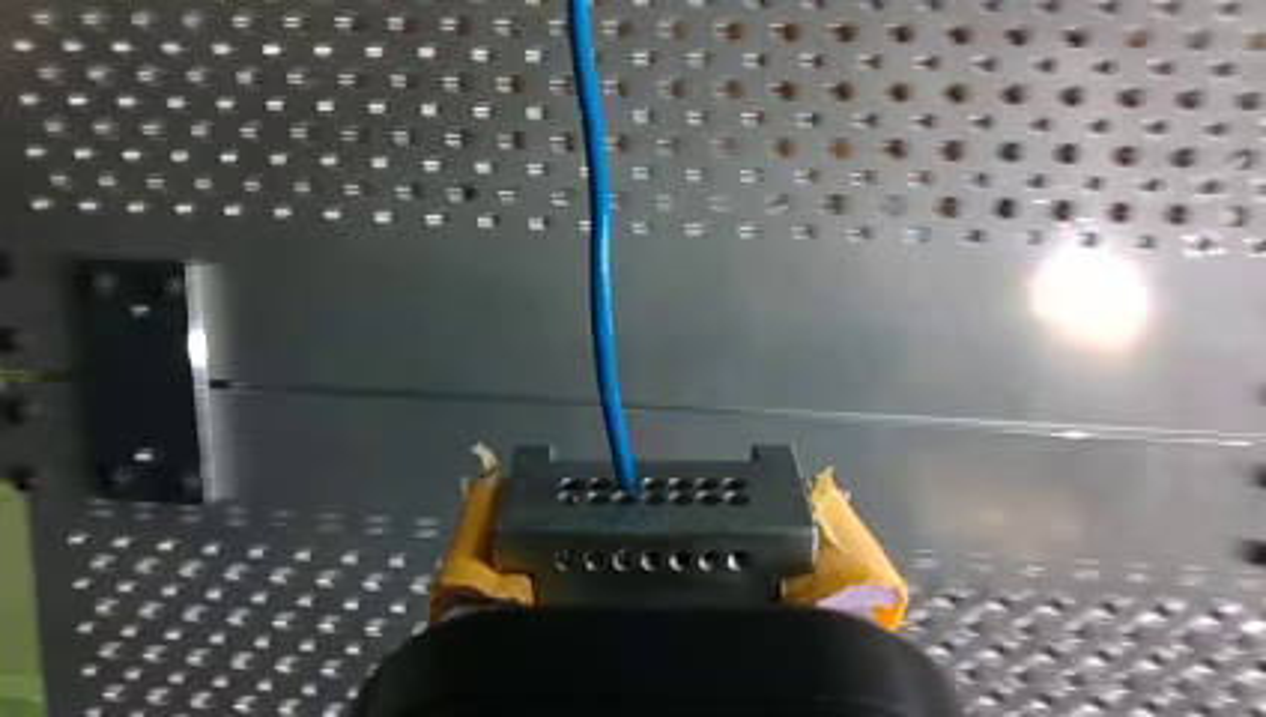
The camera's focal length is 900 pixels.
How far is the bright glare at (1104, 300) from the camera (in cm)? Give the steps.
Real span ~ 4.5 cm
Opposite edges: (1031, 276), (1150, 316)
Span in the image = sqrt((1150 - 1031)**2 + (316 - 276)**2) = 126 px
Depth = focal length * real span / span in the image = 900 * 4.5 / 126 = 32.1 cm
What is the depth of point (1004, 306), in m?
0.333
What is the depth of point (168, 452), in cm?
36.8
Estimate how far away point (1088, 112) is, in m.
0.319
